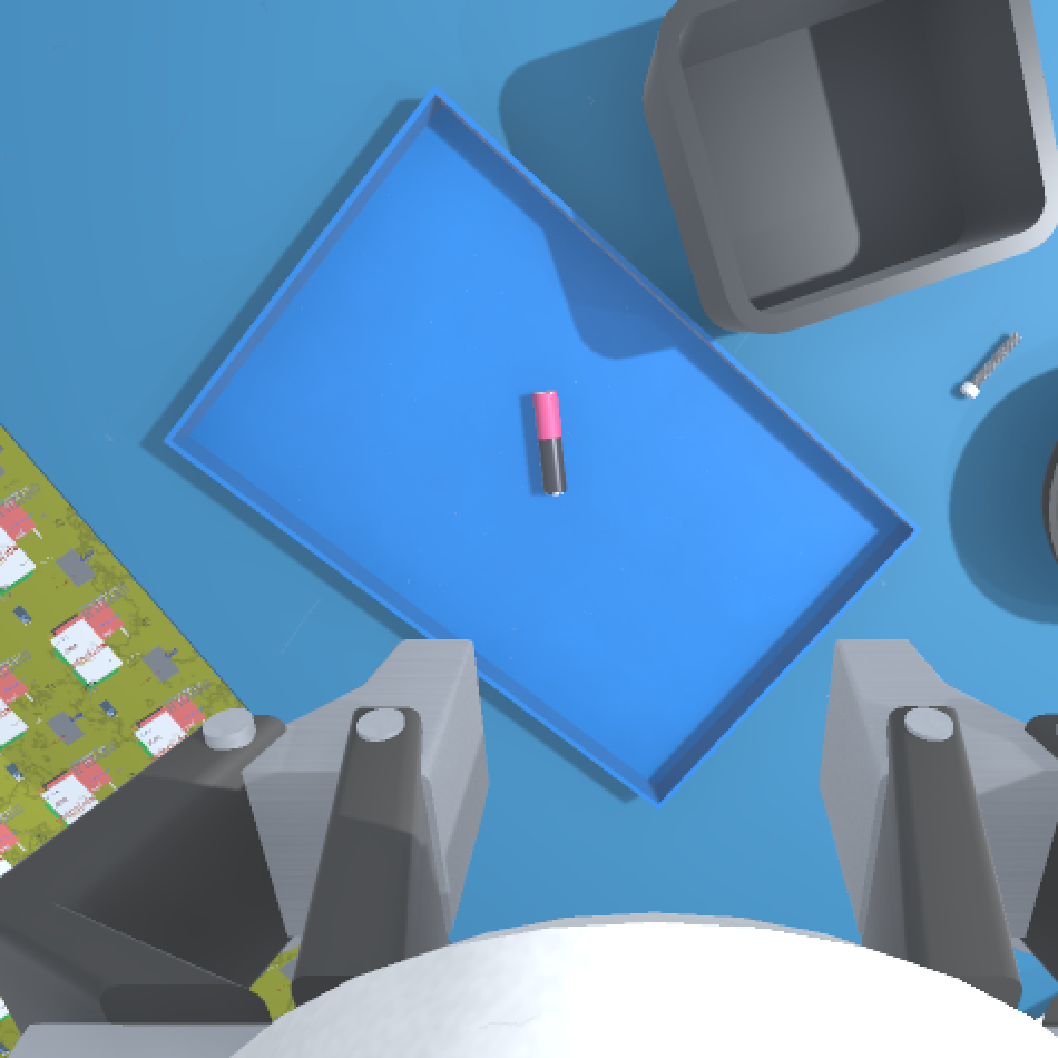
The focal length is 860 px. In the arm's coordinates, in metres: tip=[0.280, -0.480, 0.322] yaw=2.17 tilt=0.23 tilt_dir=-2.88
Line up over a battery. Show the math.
Battery: pixel (551, 442)
Going straight down, the gripper lands at: (602, 434)
Gap right in the picture ≈ -0.022 m
Gap up in the picture ≈ -0.002 m
Picture right, in the arm's axes = (cos(yaw), sin(yaw)) = (cos(2.17), sin(2.17)) = (-0.564, 0.826)
Picture up, in the arm's axes = (-sin(yaw), cos(yaw)) = (-0.826, -0.564)
Move = gap right × picture right + gap up × picture up = -0.022 × (-0.564, 0.826) + (-0.002) × (-0.826, -0.564) = (0.014, -0.017) m
Target = tip + move = (0.280, -0.480) + (0.014, -0.017) = (0.294, -0.497) m
Length of the move = √(0.014² + (-0.017)²) = 0.022 m
Lined up before the move (within 0.02 m)? 0.022 ≥ 0.02, so no
